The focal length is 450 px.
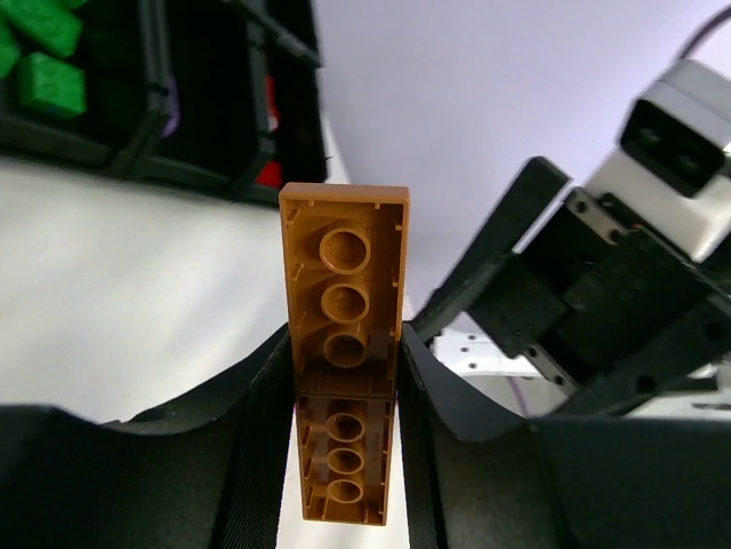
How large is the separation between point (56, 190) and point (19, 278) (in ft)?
0.230

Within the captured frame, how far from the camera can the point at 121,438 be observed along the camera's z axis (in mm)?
42

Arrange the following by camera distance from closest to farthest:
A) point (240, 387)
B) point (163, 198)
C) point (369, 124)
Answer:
point (240, 387) < point (163, 198) < point (369, 124)

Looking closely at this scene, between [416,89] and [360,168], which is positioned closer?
[416,89]

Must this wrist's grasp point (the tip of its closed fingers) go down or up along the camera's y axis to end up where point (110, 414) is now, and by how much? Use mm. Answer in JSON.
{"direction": "down", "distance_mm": 86}

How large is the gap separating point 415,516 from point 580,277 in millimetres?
162

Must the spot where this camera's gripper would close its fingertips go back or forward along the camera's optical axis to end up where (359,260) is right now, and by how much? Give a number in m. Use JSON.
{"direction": "back", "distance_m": 0.031}

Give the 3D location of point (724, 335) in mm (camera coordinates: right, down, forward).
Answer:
(138, 22, 169)

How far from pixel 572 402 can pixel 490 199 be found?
58.7 cm

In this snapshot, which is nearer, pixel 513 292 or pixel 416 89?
pixel 513 292

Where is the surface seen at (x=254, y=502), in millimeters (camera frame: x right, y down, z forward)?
(-21, 44, 87)

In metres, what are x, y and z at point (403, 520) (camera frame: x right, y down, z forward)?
(0.071, 0.436, 0.795)

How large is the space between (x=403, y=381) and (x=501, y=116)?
64.2cm

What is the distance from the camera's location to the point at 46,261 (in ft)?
1.012

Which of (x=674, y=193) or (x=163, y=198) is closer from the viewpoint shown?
(x=674, y=193)

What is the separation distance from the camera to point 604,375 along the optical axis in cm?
19.6

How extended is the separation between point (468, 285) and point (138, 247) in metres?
0.290

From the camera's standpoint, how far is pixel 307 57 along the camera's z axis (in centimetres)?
51.5

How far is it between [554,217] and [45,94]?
1.100 ft

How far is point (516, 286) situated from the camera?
0.232 meters

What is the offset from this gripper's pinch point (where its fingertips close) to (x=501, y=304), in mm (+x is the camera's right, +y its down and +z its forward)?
(80, -3, 91)

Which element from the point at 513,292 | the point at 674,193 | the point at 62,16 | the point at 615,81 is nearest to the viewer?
the point at 674,193

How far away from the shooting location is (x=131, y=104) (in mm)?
320

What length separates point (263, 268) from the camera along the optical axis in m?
0.525

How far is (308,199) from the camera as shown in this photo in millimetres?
110

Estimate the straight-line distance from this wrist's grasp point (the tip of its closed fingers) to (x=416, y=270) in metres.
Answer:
0.734

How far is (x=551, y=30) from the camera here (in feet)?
1.917
